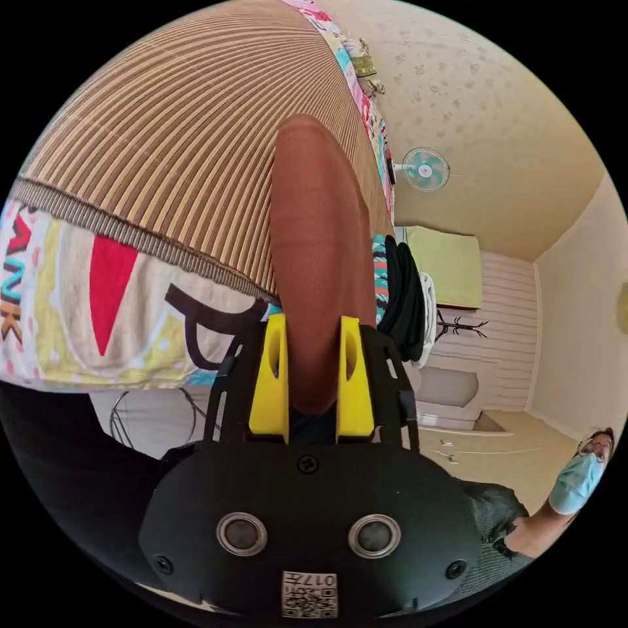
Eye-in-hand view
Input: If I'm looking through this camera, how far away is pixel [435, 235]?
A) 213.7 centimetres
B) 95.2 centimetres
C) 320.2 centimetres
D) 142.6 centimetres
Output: A)
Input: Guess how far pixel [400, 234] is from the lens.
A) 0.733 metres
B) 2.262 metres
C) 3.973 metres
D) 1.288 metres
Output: B)
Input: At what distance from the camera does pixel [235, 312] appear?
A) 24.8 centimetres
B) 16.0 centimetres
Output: B)
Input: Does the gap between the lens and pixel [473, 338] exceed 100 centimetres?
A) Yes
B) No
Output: A)
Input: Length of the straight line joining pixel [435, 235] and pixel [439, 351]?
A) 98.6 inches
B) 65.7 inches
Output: B)
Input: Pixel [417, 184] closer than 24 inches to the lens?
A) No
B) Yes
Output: A)
